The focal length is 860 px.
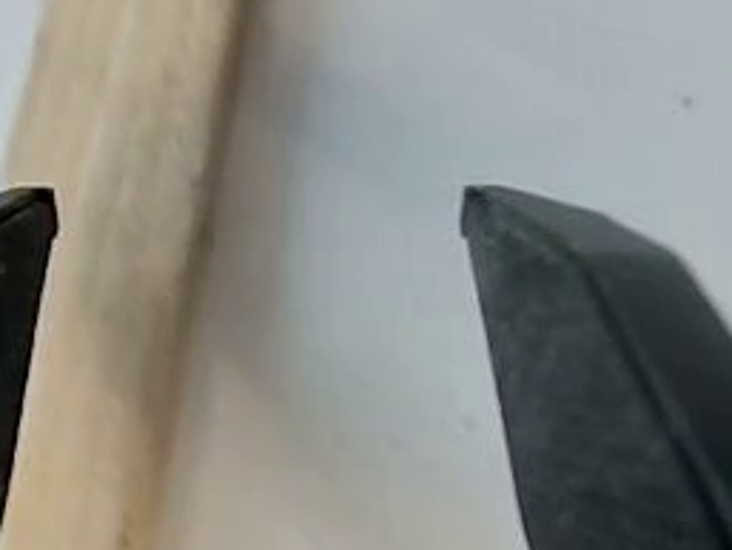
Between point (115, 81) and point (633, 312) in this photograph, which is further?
point (115, 81)

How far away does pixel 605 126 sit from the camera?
0.403 feet

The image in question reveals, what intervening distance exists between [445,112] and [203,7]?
1.49 inches

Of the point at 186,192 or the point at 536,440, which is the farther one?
the point at 186,192

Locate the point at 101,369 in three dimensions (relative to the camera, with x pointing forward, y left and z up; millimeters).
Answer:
(107, 33, -12)

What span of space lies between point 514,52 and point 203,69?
0.045 meters

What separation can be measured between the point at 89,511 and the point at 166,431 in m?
0.013

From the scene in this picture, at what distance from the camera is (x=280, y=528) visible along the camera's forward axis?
0.362ft

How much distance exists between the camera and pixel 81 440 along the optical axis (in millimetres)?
106

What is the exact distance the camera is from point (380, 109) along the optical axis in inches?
4.86

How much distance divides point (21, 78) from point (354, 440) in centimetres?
7.3

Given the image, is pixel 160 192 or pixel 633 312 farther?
pixel 160 192

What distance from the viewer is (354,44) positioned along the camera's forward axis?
126 mm

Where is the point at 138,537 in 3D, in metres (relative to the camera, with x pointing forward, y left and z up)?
(0.106, 0.028, -0.031)

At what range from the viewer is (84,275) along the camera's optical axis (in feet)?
0.363

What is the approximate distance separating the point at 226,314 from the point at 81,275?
20 millimetres

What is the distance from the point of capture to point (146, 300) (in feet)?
0.359

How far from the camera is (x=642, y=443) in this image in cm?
6.6

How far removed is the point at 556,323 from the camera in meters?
0.079

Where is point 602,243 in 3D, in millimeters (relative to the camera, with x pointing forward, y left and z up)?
(78, -21, 3)
